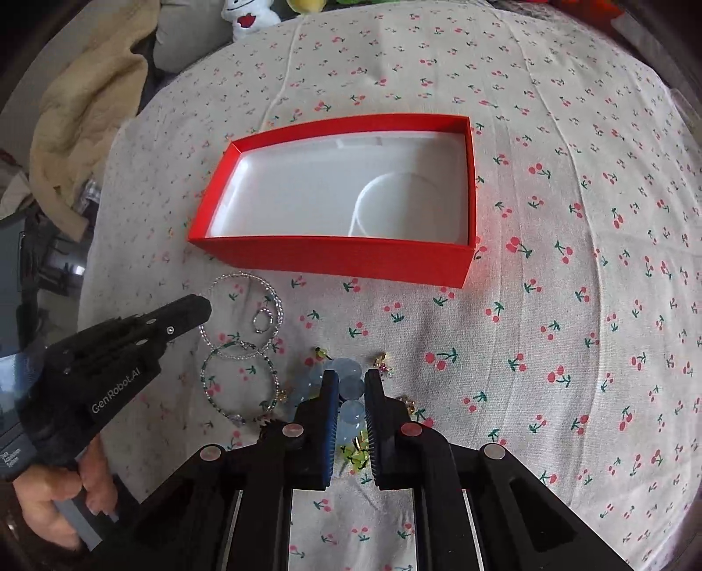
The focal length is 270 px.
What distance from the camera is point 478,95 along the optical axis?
0.577 feet

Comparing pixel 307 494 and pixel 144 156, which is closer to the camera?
pixel 307 494

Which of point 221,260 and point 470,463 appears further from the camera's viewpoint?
point 221,260

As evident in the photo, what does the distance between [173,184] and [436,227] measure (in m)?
0.320

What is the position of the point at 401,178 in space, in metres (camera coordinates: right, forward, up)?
(0.028, 0.144, 0.077)

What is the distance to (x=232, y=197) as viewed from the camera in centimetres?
17.8

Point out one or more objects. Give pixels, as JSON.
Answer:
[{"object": "blue bead bracelet", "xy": [346, 397]}]

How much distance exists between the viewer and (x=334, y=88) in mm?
210

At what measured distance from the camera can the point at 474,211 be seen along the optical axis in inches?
4.21

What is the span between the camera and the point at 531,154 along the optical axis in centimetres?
15.3

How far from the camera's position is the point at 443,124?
128 millimetres

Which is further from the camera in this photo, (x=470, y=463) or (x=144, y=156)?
(x=144, y=156)

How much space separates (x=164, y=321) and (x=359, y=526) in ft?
0.574

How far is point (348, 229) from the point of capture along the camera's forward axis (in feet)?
0.482

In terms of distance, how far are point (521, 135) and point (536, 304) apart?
14.4cm

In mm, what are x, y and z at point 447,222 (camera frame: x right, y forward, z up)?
(48, 126, 44)

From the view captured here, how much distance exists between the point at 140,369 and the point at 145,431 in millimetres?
189

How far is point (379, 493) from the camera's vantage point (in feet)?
0.451
